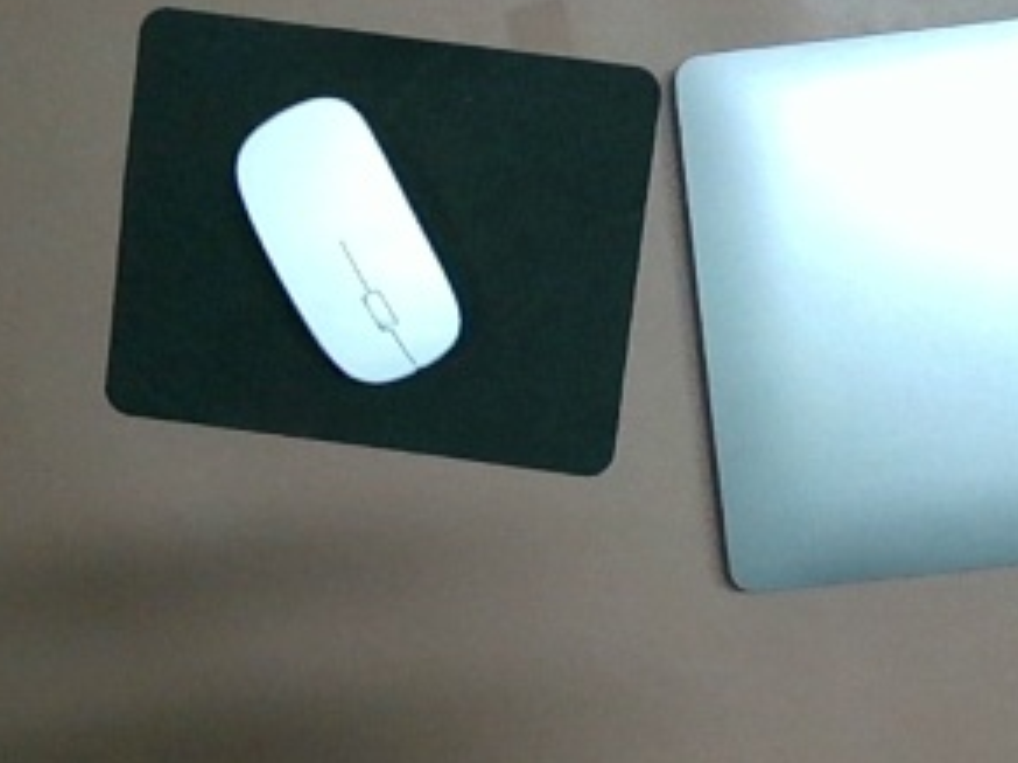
1. Find the true width of the white mouse. (Unit: inches) Roughly is fine. Answer in a sentence.
I'd put it at 2 inches.
2. Guess the length of the white mouse. (Unit: inches) Roughly is fine. Answer in a sentence.
My estimate is 4 inches.
